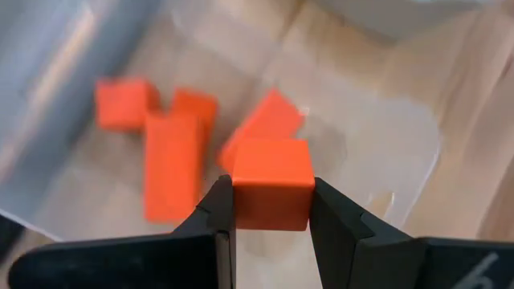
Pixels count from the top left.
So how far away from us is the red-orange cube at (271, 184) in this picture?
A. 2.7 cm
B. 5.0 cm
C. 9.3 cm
C
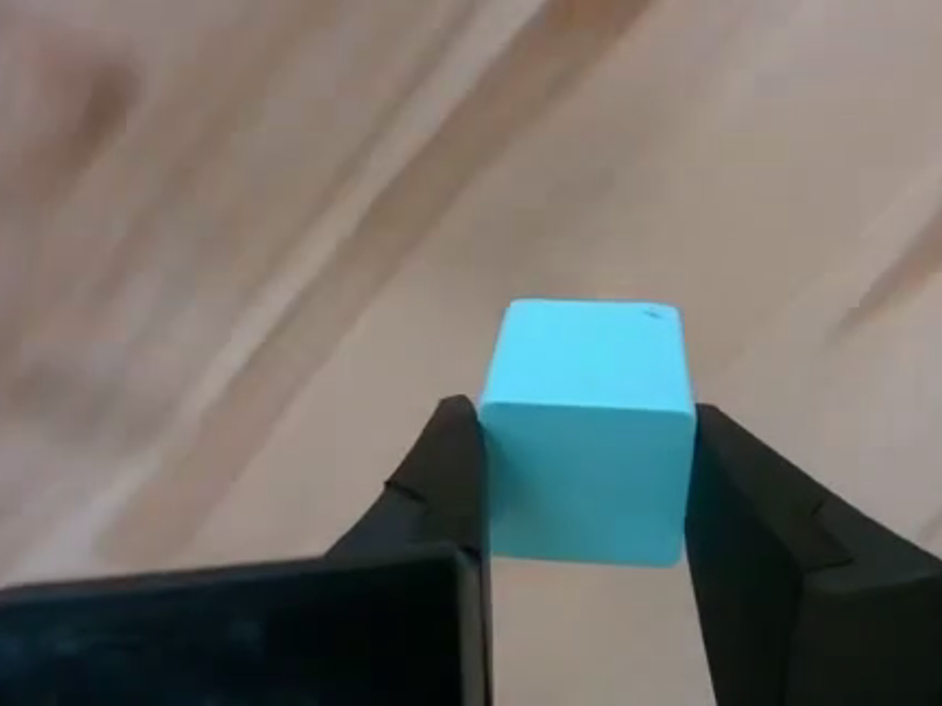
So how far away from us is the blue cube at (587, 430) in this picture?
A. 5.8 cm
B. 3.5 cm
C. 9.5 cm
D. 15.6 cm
C
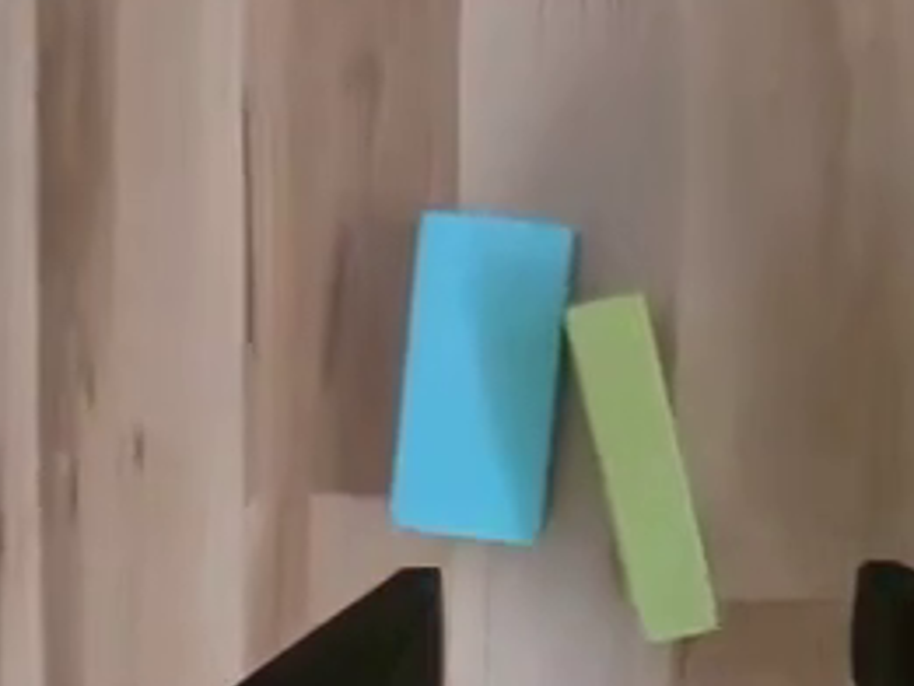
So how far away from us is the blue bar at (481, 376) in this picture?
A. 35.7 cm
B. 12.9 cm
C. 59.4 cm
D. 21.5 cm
D
